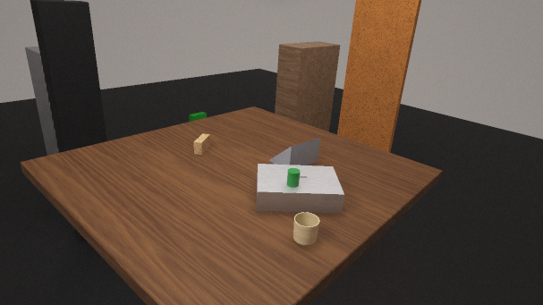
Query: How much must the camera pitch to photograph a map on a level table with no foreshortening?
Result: 66 deg
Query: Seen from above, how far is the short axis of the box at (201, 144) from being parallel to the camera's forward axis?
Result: 79 deg
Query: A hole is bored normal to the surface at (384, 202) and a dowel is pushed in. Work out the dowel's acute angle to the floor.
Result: 90 deg
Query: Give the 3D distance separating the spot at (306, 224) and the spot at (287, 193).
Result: 7.7 centimeters
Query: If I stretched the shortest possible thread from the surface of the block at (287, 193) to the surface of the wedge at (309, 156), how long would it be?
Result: 5.2 centimeters
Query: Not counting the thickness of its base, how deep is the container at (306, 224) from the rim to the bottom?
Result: 3.6 centimeters
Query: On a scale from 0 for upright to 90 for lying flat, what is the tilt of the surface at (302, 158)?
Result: 0 deg
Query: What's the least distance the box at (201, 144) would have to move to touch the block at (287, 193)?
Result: 19.6 centimeters
